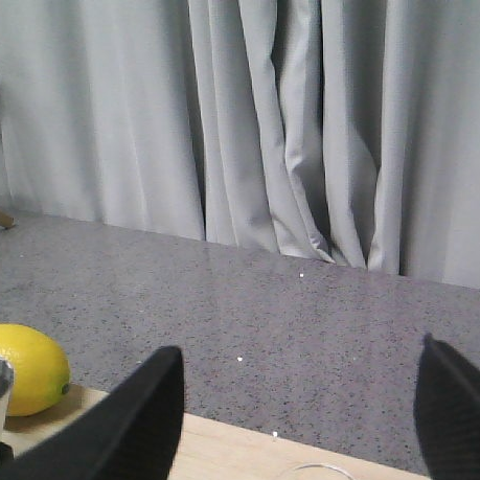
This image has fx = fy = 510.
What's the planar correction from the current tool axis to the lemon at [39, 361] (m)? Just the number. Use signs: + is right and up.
-0.187, -0.139
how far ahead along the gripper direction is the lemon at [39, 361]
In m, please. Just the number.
0.217
